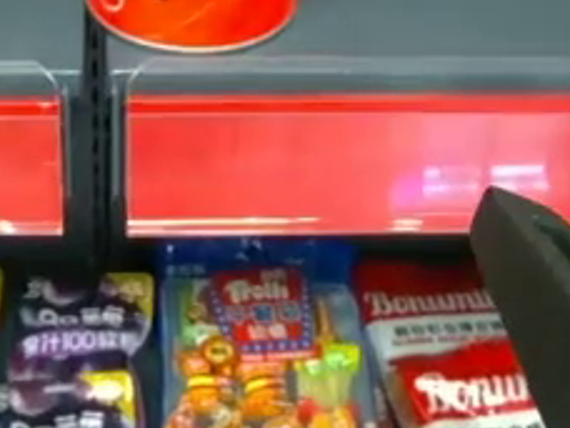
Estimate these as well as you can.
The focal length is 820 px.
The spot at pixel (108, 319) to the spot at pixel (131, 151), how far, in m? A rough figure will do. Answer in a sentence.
A string stretched from the spot at pixel (108, 319) to the spot at pixel (131, 151) would measure 0.42 m.
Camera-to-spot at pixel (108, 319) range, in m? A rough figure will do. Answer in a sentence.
The spot at pixel (108, 319) is at a depth of 0.62 m.
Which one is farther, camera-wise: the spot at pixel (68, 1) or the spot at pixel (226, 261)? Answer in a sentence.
Between the spot at pixel (68, 1) and the spot at pixel (226, 261), the one lying at greater depth is the spot at pixel (226, 261).
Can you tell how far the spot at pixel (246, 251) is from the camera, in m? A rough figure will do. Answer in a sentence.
The spot at pixel (246, 251) lies at roughly 0.67 m from the camera.
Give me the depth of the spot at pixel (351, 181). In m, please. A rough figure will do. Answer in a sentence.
The z-distance from the camera to the spot at pixel (351, 181) is 0.24 m.
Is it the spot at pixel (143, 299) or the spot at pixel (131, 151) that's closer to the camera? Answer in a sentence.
Checking the spot at pixel (143, 299) against the spot at pixel (131, 151), the one with less depth is the spot at pixel (131, 151).
